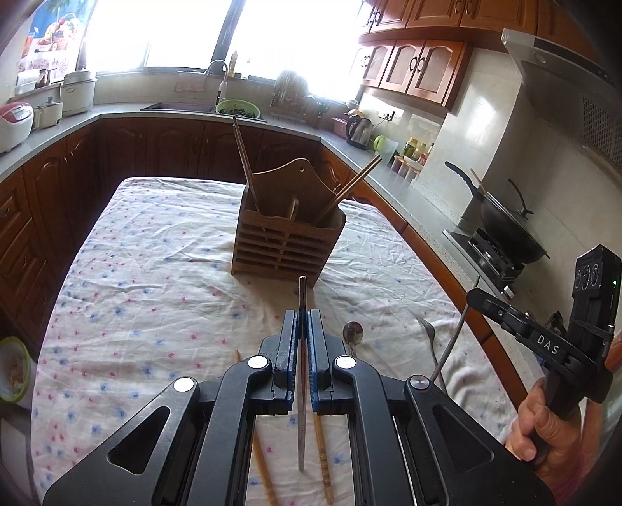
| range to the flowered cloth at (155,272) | 32.4 centimetres |
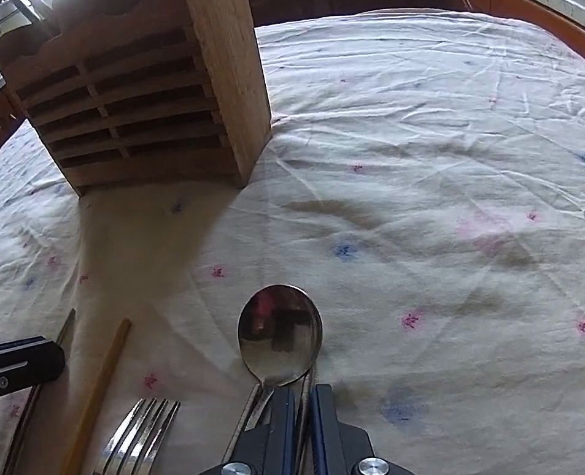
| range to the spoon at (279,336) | 12.9 centimetres |
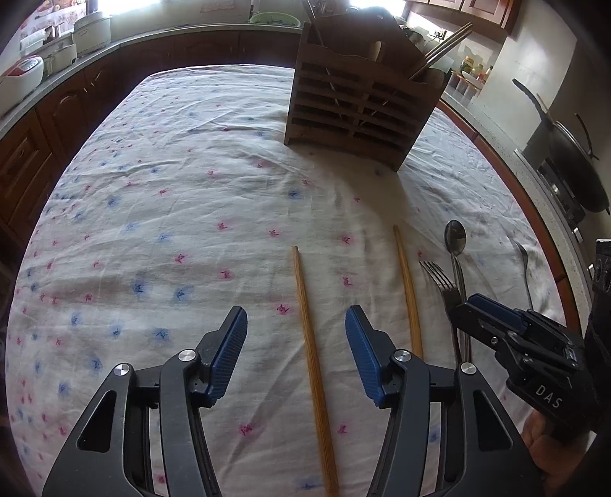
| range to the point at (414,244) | 19.9 centimetres |
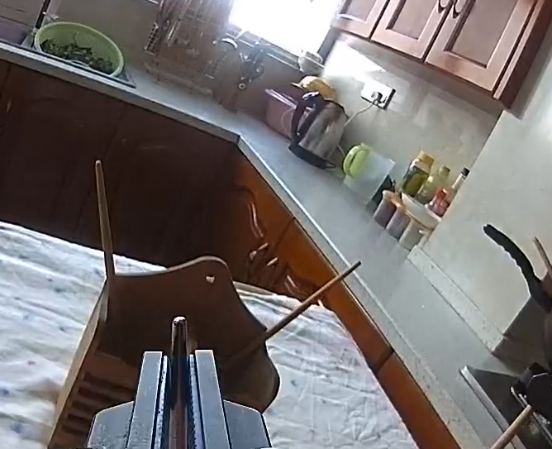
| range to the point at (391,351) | 85.9 centimetres |
